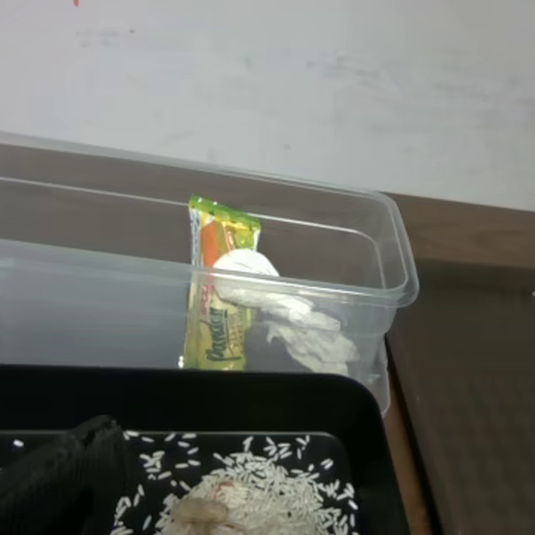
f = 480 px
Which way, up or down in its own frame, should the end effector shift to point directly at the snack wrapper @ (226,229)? down
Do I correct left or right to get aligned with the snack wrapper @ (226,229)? left
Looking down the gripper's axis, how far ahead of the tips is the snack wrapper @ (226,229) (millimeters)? 250 millimeters
